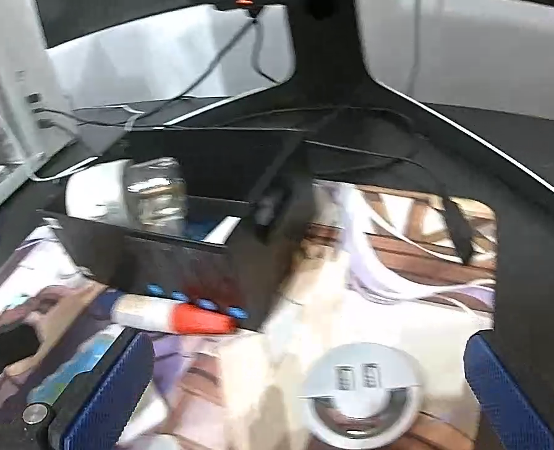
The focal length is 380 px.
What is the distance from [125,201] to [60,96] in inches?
16.01

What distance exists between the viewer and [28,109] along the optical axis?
1.491ft

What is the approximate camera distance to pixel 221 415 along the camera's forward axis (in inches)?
7.30

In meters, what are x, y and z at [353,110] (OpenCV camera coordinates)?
(0.089, -0.137, 0.430)

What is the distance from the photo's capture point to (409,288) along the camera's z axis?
226 millimetres

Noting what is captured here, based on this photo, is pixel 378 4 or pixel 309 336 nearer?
pixel 309 336

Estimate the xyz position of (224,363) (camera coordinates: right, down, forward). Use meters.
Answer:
(-0.032, 0.081, 0.211)

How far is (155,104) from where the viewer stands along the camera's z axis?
597mm

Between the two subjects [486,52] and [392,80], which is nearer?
[486,52]

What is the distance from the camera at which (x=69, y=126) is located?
1.745 feet

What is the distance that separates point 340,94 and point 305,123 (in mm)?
58

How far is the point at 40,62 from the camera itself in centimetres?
45.3

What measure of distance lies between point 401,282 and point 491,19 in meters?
0.446

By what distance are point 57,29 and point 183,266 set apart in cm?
36.8

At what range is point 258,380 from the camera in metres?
0.199

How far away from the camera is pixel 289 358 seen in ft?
0.675

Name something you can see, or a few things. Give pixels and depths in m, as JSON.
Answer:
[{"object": "V-shaped stand", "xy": [323, 78], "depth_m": 0.431}, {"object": "round grey disc", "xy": [363, 394], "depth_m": 0.164}, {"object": "glue bottle", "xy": [181, 316], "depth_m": 0.220}, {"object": "box", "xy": [193, 258], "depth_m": 0.194}]

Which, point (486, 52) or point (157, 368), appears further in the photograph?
point (486, 52)
